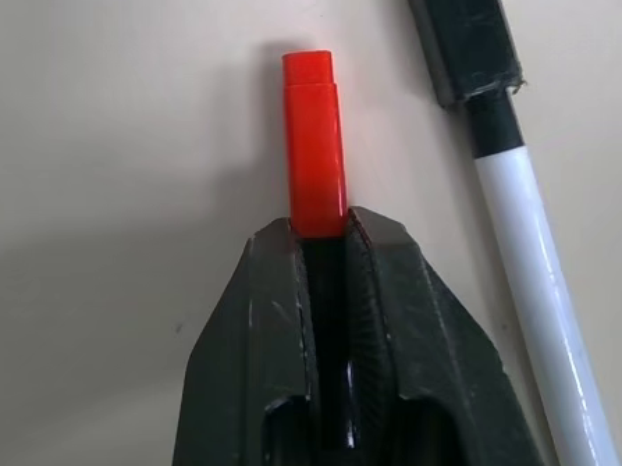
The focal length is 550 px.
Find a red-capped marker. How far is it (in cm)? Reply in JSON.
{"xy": [313, 142], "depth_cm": 9.8}
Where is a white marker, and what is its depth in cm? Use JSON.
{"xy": [530, 266], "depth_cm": 9.8}
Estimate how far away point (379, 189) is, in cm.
10.8
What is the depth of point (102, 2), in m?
0.113
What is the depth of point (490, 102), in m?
0.098
